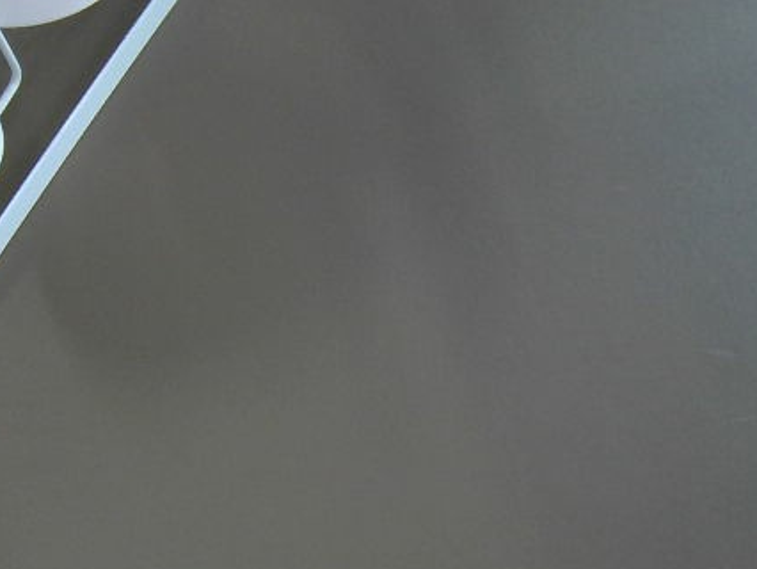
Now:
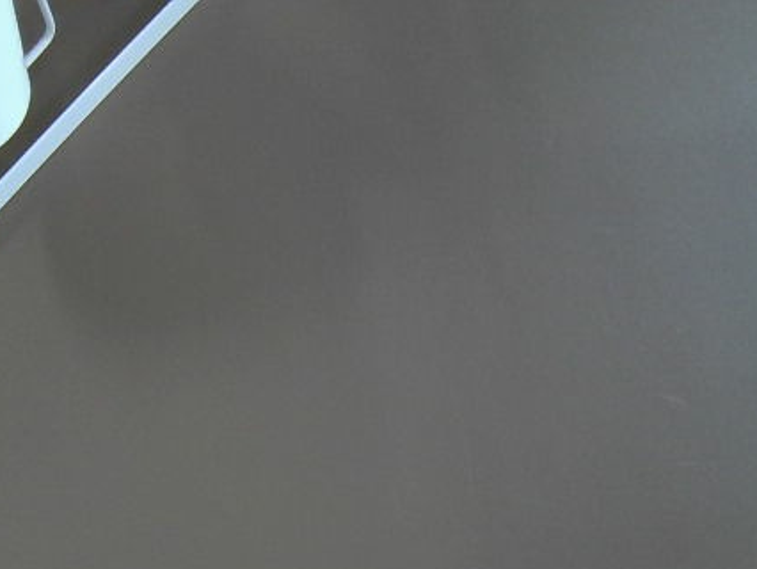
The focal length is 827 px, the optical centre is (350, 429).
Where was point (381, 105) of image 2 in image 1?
[365, 97]
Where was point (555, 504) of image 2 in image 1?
[611, 482]
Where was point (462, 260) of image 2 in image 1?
[475, 243]
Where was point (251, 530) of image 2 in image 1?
[298, 557]
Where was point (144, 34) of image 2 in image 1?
[112, 63]
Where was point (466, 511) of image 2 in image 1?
[519, 503]
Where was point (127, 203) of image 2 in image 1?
[120, 239]
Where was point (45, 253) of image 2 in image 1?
[44, 303]
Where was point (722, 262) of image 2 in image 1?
[747, 202]
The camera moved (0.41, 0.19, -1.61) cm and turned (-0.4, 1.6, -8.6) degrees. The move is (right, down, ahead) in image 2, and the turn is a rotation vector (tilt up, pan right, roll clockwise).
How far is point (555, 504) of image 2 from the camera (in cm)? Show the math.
In image 1: (611, 482)
Lens distortion: small
Corrected for the turn = (611, 482) rotated by (0.4, -1.6, 8.6) degrees = (575, 512)
Disparity in x = 575 − 555 = 20 px
Pixels from centre = 575 − 350 = 225 px
Depth = (focal length × move right − pixels from centre × move ahead) ÷ disparity = (827 × 0.41 − 225 × (-1.61)) ÷ 20 = (339.07 − (-362.25)) ÷ 20 = 701.32 ÷ 20 = 35.1 cm
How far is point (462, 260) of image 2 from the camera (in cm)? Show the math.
In image 1: (475, 243)
Lens distortion: small
Corrected for the turn = (475, 243) rotated by (0.4, -1.6, 8.6) degrees = (478, 257)
Disparity in x = 478 − 462 = 16 px
Pixels from centre = 478 − 350 = 128 px
Depth = (focal length × move right − pixels from centre × move ahead) ÷ disparity = (827 × 0.41 − 128 × (-1.61)) ÷ 16 = (339.07 − (-206.08)) ÷ 16 = 545.15 ÷ 16 = 34.1 cm
